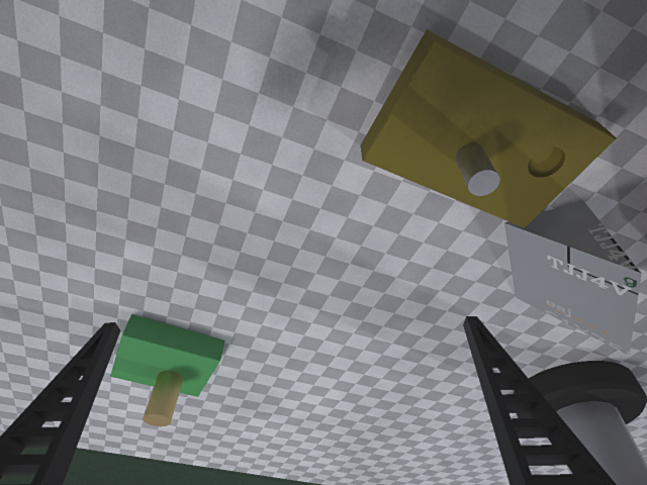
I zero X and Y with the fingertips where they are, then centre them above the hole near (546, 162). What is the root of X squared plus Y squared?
10cm
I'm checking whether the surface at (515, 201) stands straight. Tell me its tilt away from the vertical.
90 degrees
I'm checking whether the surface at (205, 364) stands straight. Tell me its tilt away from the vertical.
90 degrees
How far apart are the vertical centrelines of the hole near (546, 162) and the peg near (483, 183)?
3cm
